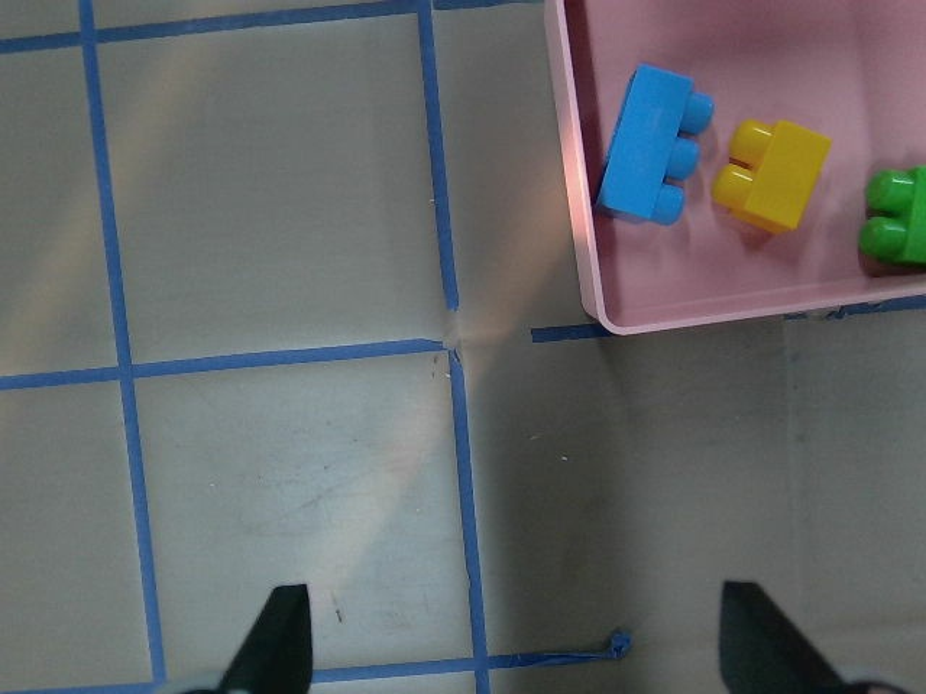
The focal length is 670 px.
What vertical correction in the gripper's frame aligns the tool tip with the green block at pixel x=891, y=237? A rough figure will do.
It's 10cm up.
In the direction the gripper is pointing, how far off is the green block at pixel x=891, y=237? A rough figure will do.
31cm from the fingertips.
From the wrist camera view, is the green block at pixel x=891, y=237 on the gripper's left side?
No
